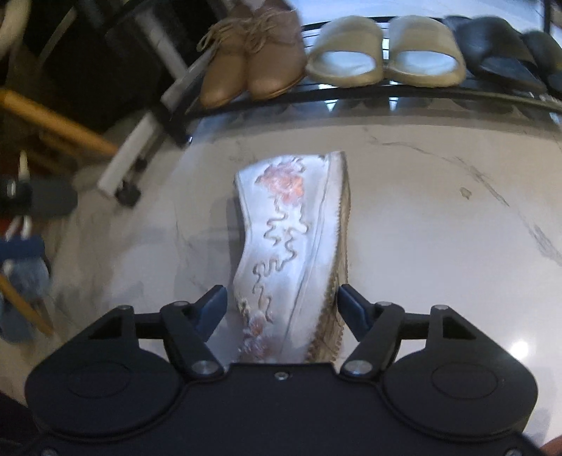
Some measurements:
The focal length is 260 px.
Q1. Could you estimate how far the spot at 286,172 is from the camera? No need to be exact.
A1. 20 centimeters

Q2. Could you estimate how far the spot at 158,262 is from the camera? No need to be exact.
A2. 30 centimeters

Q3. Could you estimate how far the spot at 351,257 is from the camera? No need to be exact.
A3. 23 centimeters

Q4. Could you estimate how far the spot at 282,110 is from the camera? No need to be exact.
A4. 37 centimeters

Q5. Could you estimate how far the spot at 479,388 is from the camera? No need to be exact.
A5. 4 centimeters

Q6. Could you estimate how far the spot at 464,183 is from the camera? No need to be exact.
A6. 22 centimeters

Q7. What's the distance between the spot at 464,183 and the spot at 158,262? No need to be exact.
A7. 36 centimeters

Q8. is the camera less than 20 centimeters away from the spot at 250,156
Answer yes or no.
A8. no

